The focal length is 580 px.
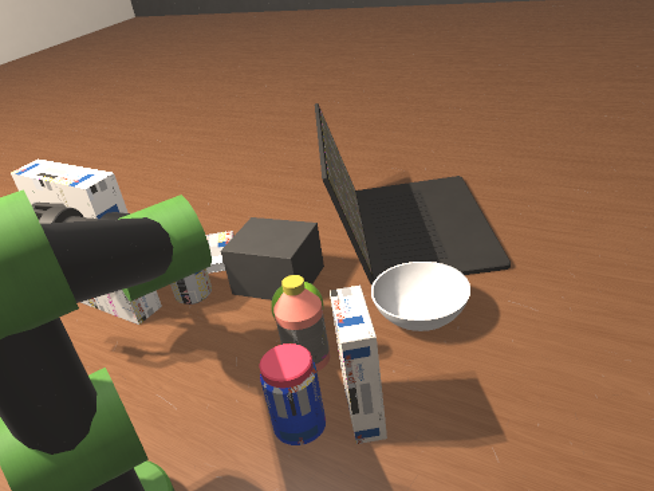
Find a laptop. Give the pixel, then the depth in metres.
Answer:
(409, 219), 1.139 metres

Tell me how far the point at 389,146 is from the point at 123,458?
1.09m

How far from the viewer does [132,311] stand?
3.181 feet

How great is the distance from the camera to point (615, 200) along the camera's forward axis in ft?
3.69

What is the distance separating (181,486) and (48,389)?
276mm

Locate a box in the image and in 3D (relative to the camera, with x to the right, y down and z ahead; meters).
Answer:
[359, 364], at (0.037, 0.133, 0.649)

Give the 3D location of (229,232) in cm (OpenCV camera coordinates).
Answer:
(-19.8, -2.6, 117.6)

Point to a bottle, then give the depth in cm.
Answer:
(302, 319), 78.1 cm

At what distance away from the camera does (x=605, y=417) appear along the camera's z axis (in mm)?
710

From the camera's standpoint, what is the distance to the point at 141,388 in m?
0.85

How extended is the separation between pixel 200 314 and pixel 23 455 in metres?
0.48

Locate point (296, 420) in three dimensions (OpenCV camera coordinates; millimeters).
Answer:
(-37, 212, 696)

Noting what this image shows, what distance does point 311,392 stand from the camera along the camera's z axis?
2.259ft

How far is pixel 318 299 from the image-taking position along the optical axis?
31.81 inches

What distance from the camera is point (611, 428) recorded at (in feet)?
2.28

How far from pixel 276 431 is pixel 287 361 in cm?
10.3

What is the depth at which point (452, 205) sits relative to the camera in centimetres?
116.4

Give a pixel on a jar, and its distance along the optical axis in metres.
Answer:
(292, 393), 0.672 metres
